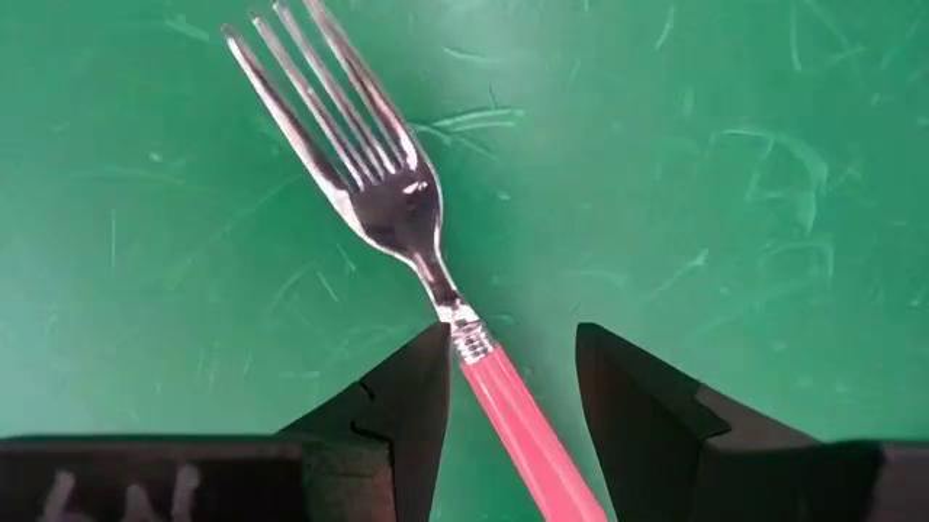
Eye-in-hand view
Question: Can you confirm the pink fork seen at x=414, y=254 lies to the right of the end effector? Return JSON.
Answer: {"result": false}

Question: in gripper frame, up/down to the pink fork seen at x=414, y=254 in centimeters? Return JSON. Positive means down.
Answer: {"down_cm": -1.4}

Question: I need the approach-axis distance from the fingertips to the pink fork seen at x=414, y=254. (in centimeters) Return JSON.
Answer: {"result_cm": 2.2}

